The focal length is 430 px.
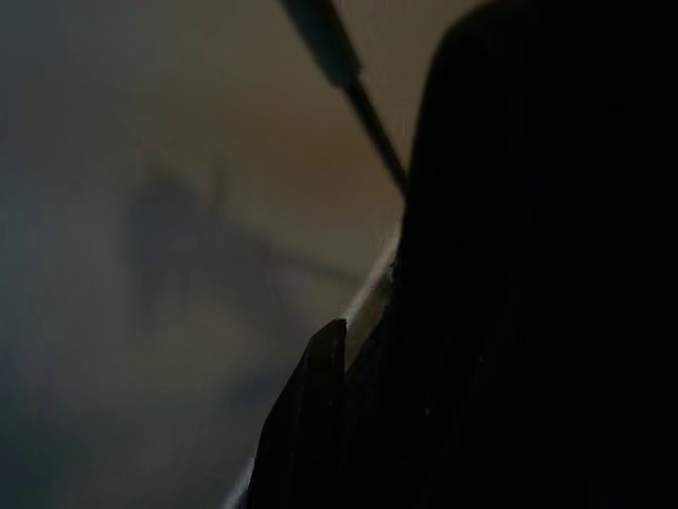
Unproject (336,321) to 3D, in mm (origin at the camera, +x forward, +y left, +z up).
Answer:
(96, 1, -15)

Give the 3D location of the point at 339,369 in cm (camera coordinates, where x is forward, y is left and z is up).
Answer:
(8.5, 0.1, -2.3)

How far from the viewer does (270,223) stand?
602mm

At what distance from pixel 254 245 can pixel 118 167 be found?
226 mm

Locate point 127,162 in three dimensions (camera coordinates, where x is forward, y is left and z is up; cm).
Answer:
(40.3, 20.2, 8.4)

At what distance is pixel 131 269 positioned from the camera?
44.9 centimetres

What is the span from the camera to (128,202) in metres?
0.42

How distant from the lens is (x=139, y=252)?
449 millimetres

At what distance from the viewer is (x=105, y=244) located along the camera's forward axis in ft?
1.36

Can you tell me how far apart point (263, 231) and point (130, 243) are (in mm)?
192

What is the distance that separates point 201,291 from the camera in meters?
0.54

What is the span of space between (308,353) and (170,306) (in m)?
0.47

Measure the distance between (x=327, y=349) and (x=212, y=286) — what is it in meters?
0.50

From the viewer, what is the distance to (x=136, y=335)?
0.48 m

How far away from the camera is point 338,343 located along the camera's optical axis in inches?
3.47

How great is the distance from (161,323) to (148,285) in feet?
0.19

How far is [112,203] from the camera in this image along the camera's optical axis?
1.333 feet

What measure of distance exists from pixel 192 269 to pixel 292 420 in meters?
0.47
